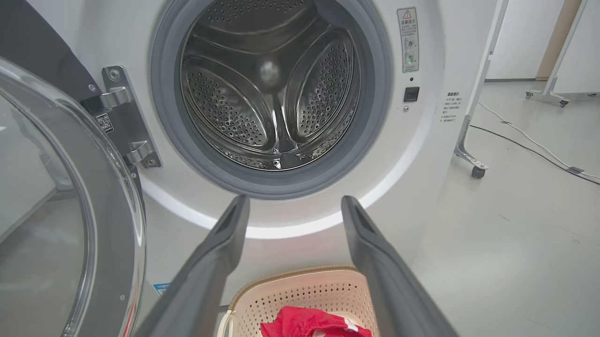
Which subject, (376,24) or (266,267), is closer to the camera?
(376,24)

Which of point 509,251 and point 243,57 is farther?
point 509,251

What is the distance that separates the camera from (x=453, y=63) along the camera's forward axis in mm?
304

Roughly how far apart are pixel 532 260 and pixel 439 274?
275mm

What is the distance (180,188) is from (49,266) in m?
0.192

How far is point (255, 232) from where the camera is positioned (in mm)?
410

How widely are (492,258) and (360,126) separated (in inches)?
22.68

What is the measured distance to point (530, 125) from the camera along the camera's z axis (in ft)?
4.728

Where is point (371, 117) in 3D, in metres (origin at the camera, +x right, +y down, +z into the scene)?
(0.108, -0.069, 0.347)

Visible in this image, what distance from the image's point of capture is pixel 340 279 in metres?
0.446

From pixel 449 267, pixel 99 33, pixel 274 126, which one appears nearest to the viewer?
pixel 99 33

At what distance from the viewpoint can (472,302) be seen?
503 mm

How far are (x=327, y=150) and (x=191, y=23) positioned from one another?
0.255 meters

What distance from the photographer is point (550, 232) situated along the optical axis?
66.9 centimetres

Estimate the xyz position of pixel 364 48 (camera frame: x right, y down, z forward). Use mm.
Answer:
(85, -150, 300)

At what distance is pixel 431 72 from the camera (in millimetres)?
318

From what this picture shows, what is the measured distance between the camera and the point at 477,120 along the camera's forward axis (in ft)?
5.105
